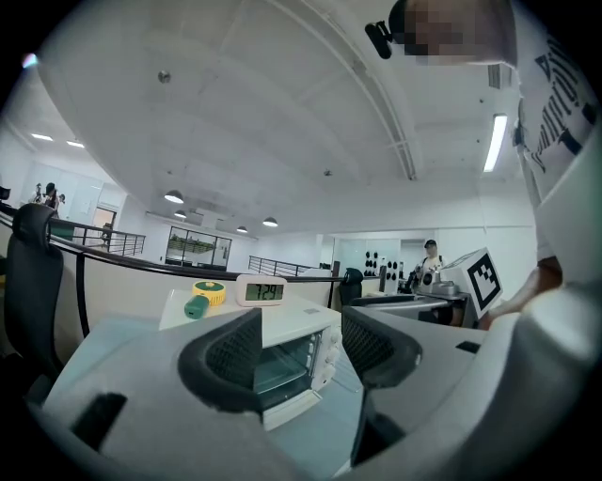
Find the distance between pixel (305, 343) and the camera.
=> 35.4 centimeters.
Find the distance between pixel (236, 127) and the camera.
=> 240.4 centimeters.
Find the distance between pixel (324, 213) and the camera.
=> 451.9 centimeters.
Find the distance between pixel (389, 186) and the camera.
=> 328.4 centimeters.
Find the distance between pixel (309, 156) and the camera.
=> 315.9 centimeters.
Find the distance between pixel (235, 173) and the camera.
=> 394.1 centimeters.
